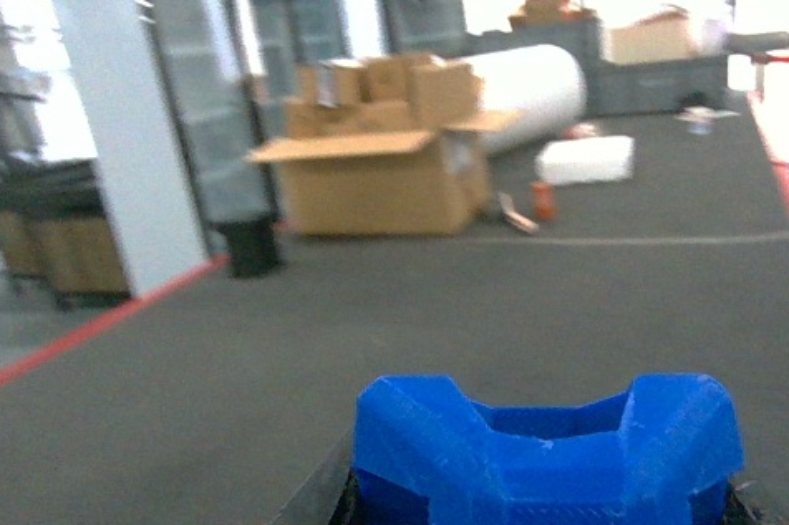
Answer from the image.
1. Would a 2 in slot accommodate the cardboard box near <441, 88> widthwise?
no
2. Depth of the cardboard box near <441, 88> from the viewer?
149.8 cm
